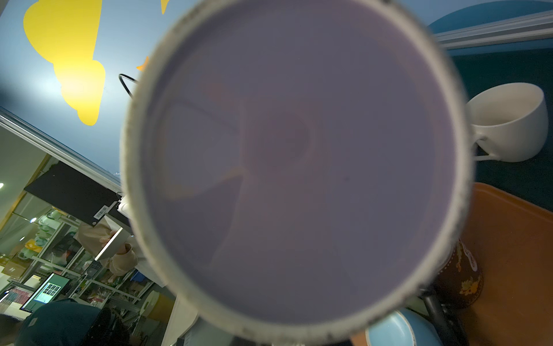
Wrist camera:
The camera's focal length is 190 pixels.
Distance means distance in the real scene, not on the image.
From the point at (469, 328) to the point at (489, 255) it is 9.8 centimeters.
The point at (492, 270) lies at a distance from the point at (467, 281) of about 6.3 centimeters.
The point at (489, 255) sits 27.9 centimeters from the camera.
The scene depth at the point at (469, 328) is 25.5 centimeters.
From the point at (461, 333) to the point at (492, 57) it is 56.8 centimeters.
